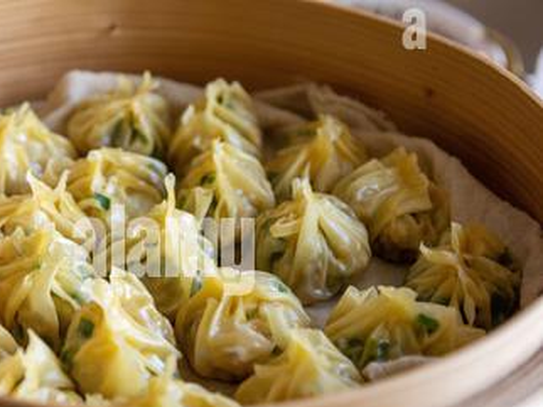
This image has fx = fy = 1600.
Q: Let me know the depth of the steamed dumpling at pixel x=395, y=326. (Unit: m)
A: 0.514 m
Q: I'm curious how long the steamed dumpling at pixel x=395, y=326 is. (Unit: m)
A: 0.050 m
